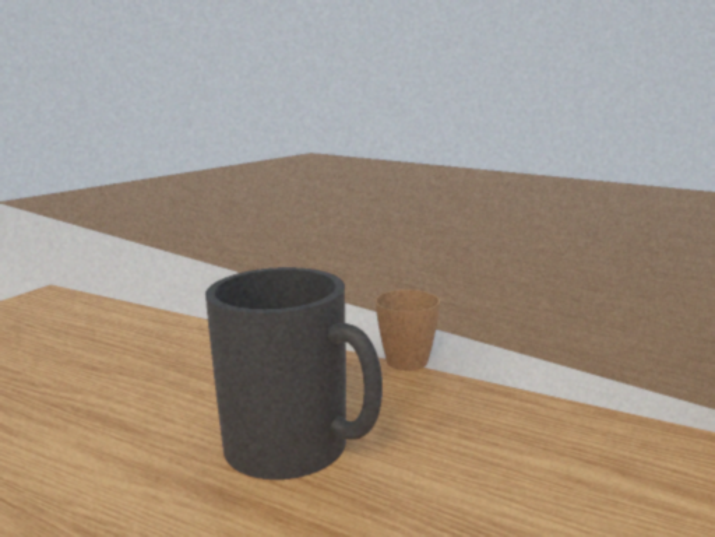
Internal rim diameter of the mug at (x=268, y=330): 65 mm
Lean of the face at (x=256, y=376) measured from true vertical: 1 degree
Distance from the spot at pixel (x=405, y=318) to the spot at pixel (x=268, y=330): 149 mm
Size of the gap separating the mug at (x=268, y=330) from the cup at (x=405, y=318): 72 mm
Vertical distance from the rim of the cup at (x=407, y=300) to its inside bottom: 46 mm
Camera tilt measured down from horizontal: 17 degrees
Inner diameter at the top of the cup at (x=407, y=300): 44 mm
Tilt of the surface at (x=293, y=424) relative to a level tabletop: 89 degrees
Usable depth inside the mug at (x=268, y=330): 93 mm
